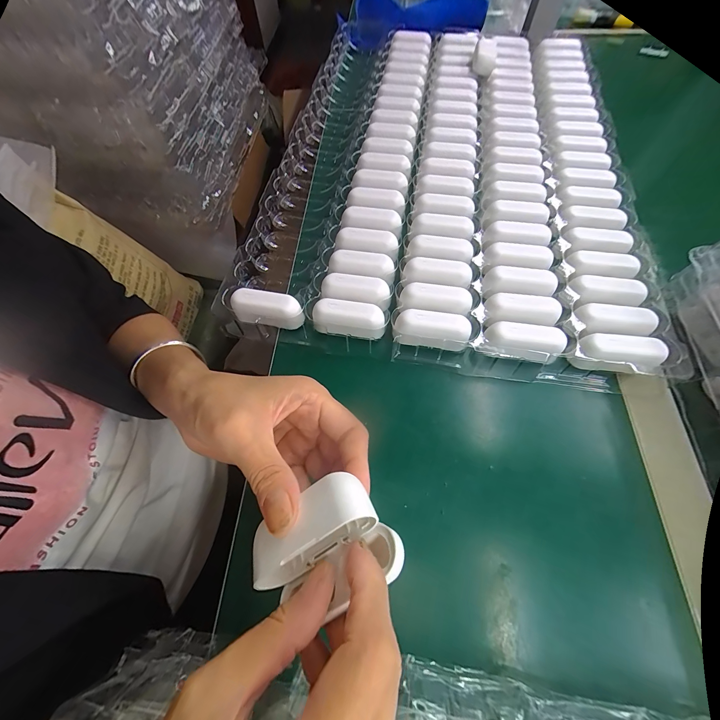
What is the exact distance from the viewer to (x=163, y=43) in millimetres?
563

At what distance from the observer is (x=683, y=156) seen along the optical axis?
0.692 m

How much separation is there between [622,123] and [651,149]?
12.3 cm

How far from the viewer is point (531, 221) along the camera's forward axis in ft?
0.996

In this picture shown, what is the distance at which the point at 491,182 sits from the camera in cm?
33.5

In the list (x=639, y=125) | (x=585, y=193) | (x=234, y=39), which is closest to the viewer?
(x=585, y=193)

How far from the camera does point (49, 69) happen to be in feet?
1.704

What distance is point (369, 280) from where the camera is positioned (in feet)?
0.911

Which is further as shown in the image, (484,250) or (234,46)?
(234,46)

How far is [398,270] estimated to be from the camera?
28.6cm

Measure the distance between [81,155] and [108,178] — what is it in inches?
2.55

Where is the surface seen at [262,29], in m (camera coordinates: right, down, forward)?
(-0.590, -1.996, 1.847)

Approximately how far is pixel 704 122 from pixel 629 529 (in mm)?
861

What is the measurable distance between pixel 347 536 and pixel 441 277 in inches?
8.66

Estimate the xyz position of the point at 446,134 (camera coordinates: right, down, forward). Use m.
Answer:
(0.104, -0.269, 0.365)

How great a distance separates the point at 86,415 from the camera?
0.213 metres

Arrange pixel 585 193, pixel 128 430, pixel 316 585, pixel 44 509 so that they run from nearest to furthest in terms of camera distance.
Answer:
pixel 316 585
pixel 44 509
pixel 128 430
pixel 585 193

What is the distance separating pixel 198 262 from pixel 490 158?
0.863 metres

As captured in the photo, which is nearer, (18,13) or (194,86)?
(18,13)

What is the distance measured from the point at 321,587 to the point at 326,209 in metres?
0.341

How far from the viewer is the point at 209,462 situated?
0.310 meters

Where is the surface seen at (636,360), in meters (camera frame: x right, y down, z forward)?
(0.214, 0.001, 0.236)

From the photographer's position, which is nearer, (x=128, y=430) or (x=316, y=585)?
(x=316, y=585)
